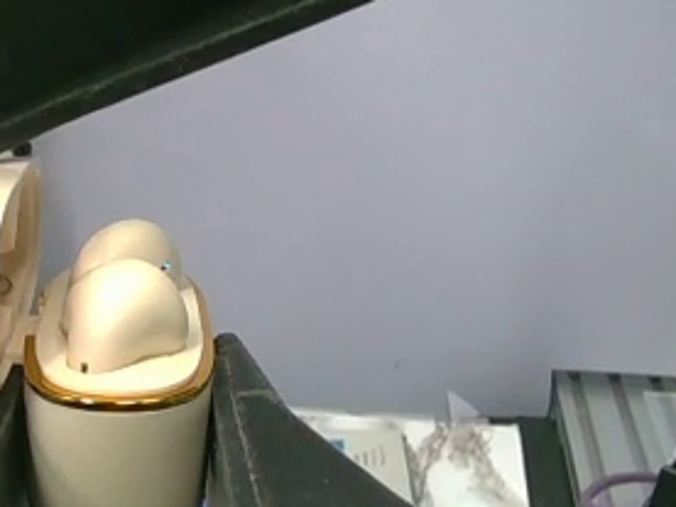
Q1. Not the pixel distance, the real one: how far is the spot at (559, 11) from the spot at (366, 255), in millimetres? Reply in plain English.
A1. The distance of the spot at (559, 11) from the spot at (366, 255) is about 227 mm.

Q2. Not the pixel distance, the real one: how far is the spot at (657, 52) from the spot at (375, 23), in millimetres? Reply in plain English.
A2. The distance of the spot at (657, 52) from the spot at (375, 23) is about 190 mm.

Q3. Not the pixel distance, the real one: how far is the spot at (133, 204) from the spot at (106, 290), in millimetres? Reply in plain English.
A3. The distance of the spot at (133, 204) from the spot at (106, 290) is about 664 mm.

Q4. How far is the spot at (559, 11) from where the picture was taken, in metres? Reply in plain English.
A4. The camera is separated from the spot at (559, 11) by 0.687 m.

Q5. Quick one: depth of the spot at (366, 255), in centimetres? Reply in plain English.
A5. From where the picture was taken, the spot at (366, 255) is about 77.0 cm away.

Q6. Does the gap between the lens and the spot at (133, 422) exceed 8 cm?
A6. Yes

